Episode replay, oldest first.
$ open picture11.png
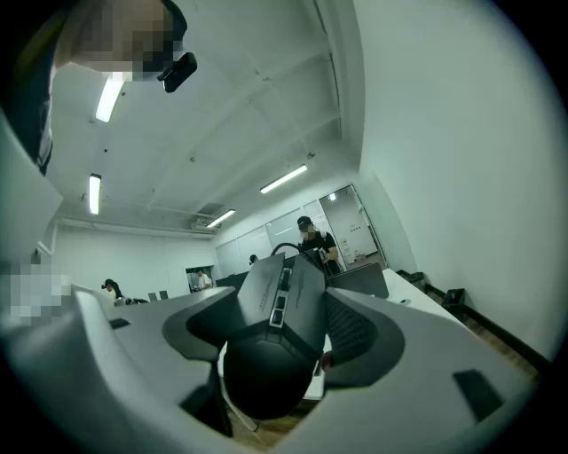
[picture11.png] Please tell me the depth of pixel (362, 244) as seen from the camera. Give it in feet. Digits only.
10.1

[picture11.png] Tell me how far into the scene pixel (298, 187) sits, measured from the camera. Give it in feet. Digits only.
11.3

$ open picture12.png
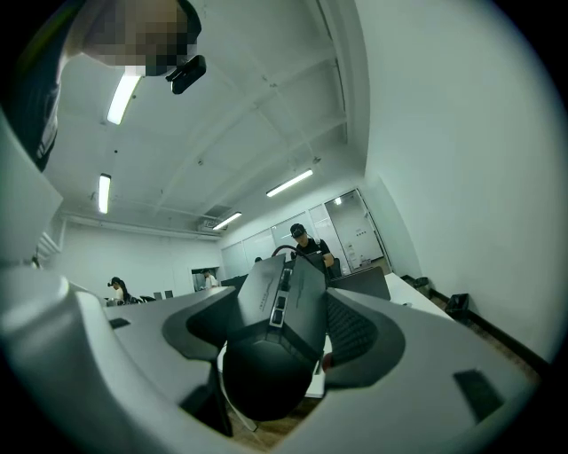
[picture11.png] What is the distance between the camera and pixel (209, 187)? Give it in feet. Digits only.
11.2

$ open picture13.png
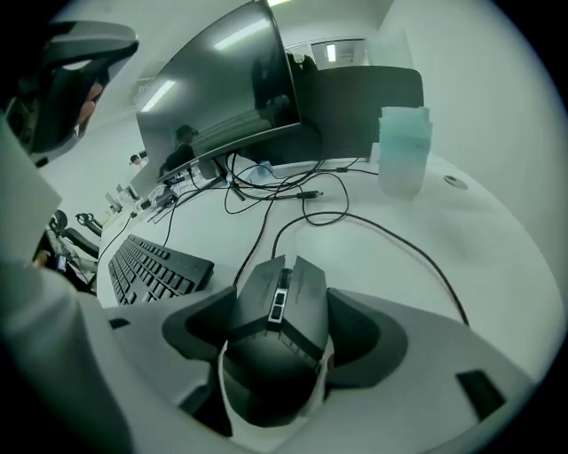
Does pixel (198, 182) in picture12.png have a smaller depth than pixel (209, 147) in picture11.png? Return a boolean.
false

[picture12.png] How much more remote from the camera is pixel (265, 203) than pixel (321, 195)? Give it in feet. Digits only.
2.5

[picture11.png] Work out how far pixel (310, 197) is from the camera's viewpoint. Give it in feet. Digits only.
10.8

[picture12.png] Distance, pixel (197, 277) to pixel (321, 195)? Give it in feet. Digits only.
16.4

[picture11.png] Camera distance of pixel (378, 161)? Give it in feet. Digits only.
5.4

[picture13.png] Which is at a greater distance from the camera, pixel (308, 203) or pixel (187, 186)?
pixel (187, 186)

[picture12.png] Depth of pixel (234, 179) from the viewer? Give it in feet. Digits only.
10.7

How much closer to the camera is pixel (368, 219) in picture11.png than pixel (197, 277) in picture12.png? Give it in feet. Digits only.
5.0

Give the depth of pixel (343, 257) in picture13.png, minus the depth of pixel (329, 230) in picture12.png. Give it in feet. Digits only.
-9.7

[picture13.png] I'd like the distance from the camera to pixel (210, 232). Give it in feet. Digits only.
0.8

